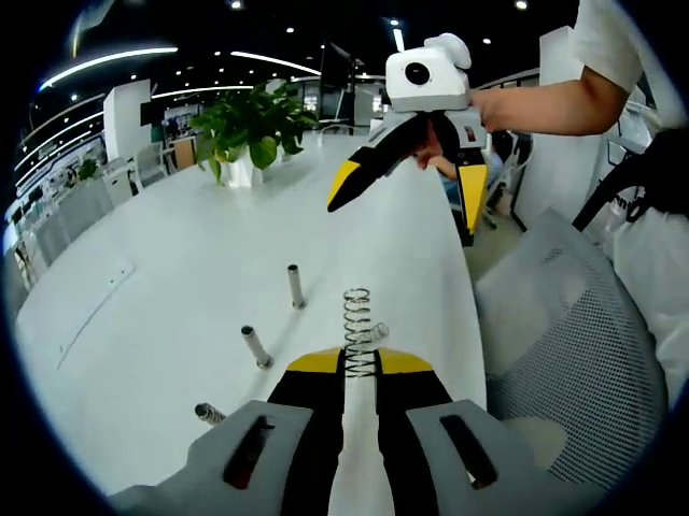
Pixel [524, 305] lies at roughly 8.1 in from the camera.
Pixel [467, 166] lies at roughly 6.1 in from the camera.
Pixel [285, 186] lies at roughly 23.7 in from the camera.
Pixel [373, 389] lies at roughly 7.3 in from the camera.
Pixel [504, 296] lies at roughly 9.6 in from the camera.
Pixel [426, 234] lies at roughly 16.6 in from the camera.
